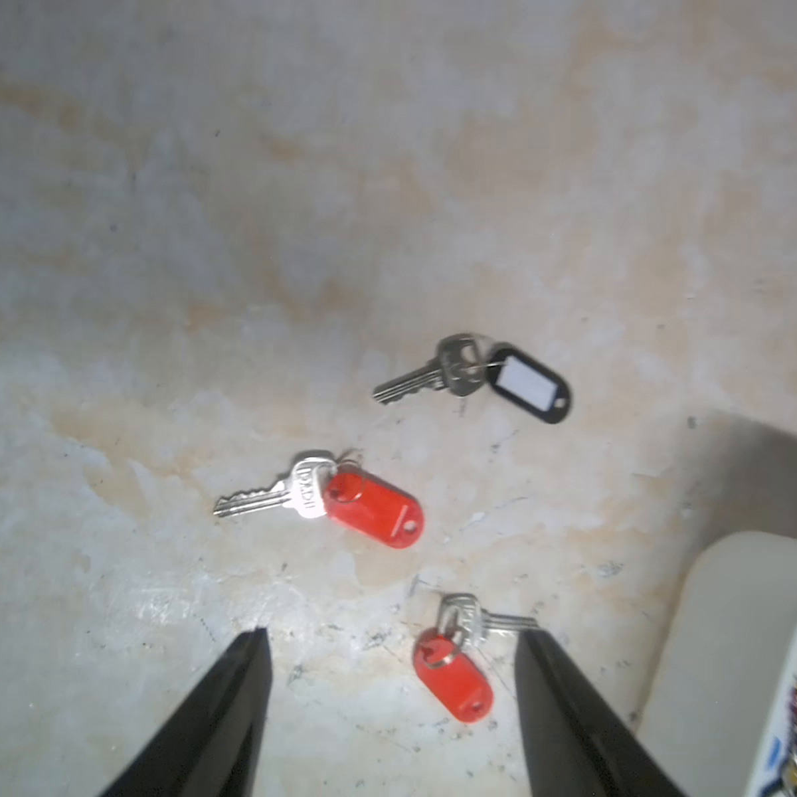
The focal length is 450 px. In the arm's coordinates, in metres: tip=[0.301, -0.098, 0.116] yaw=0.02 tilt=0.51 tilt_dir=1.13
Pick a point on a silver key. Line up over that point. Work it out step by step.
Silver key: at (299, 491)
Spot straight below the gripper: (352, 519)
Gap right in the picture ≈ -0.022 m
Gap up in the picture ≈ 0.012 m
Picture right, in the arm's axes = (cos(yaw), sin(yaw)) = (cos(0.02), sin(0.02)) = (1.000, 0.020)
Picture up, in the arm's axes = (-sin(yaw), cos(yaw)) = (-0.020, 1.000)
Move = gap right × picture right + gap up × picture up = -0.022 × (1.000, 0.020) + 0.012 × (-0.020, 1.000) = (-0.022, 0.012) m
New position = tip + move = (0.301, -0.098) + (-0.022, 0.012) = (0.279, -0.086) m
Length of the move = √((-0.022)² + 0.012²) = 0.025 m
Already lined up (within 0.02 m)? 0.025 ≥ 0.02, so no
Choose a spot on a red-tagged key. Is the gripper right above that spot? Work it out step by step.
Red-tagged key: at (445, 668)
Spot straight below the gripper: (352, 519)
Gap right in the picture ≈ 0.043 m
Gap up in the picture ≈ -0.068 m
Picture right, in the arm's axes = (cos(yaw), sin(yaw)) = (cos(0.02), sin(0.02)) = (1.000, 0.020)
Picture up, in the arm's axes = (-sin(yaw), cos(yaw)) = (-0.020, 1.000)
Move = gap right × picture right + gap up × picture up = 0.043 × (1.000, 0.020) + (-0.068) × (-0.020, 1.000) = (0.044, -0.067) m
New position = tip + move = (0.301, -0.098) + (0.044, -0.067) = (0.345, -0.165) m
Length of the move = √(0.044² + (-0.067)²) = 0.080 m
Lined up (within 0.02 m)? 0.080 ≥ 0.02, so no
